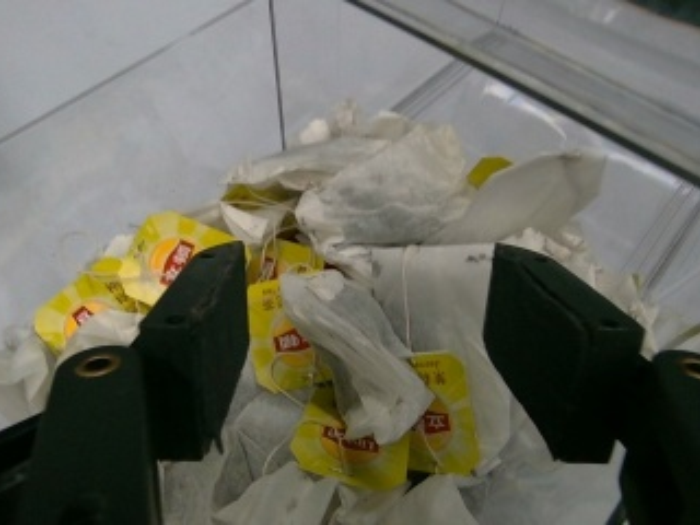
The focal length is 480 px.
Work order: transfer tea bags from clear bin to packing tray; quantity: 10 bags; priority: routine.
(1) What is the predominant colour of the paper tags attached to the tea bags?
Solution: The tags are predominantly yellow.
(2) Looking at this photo, what's the depth of the spot at 449,202? (in cm)
Solution: Estimated at 14.7 centimetres.
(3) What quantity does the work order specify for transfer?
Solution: 10 bags
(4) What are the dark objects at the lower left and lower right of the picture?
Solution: They are the fingers of a gripper.
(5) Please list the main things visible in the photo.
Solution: Tea bags, paper tags, strings, gripper fingers, clear container
(6) Could you work out the distance between the yellow tea bag tags located at 162,261 and the spot at 449,202? (in cm)
Solution: Just about 8.7 centimetres.
